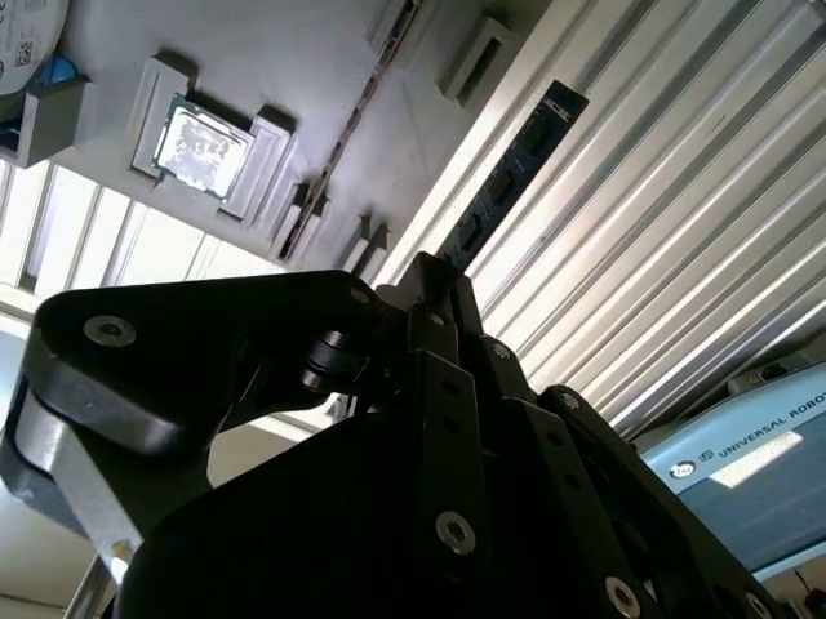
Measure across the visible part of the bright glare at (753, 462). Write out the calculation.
True size: about 6.1 cm
Opposite edges: (719, 483), (800, 435)
Size in pixels = sqrt((800 - 719)^2 + (483 - 435)^2) = 94 px
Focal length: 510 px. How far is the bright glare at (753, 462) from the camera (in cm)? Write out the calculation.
Depth = focal length * true size / size in pixels = 510 * 6.1 / 94 = 33.1 cm
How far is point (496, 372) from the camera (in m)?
0.11
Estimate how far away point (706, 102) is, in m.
0.24
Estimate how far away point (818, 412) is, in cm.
31.4
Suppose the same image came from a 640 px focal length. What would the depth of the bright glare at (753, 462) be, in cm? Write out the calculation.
Depth = focal length * true size / size in pixels = 640 * 6.1 / 94 = 41.5 cm
